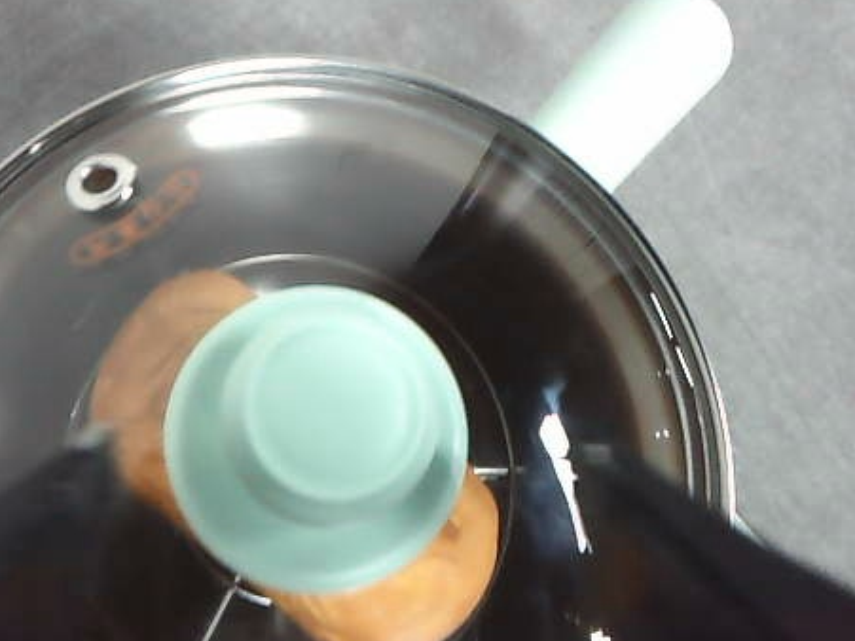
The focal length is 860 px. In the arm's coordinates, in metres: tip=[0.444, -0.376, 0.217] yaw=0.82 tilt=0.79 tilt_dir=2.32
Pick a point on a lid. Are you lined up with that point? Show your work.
Lid: pixel (353, 526)
Spot straight below the gripper: (347, 454)
Offset right in the image ≈ 0.002 m
Offset up in the image ≈ -0.009 m
Image right, in the arm's axes = (cos(yaw), sin(yaw)) = (cos(0.82), sin(0.82)) = (0.682, 0.731)
Image up, in the arm's axes = (-sin(yaw), cos(yaw)) = (-0.731, 0.682)
Move = offset right · image right + offset up · image up = 0.002 · (0.682, 0.731) + (-0.009) · (-0.731, 0.682) = (0.008, -0.005) m
Target = tip + move = (0.444, -0.376) + (0.008, -0.005) = (0.452, -0.381) m
Distance to move = √(0.008² + (-0.005)²) = 0.009 m
Lined up (within 0.02 m)? 0.009 < 0.02, so yes
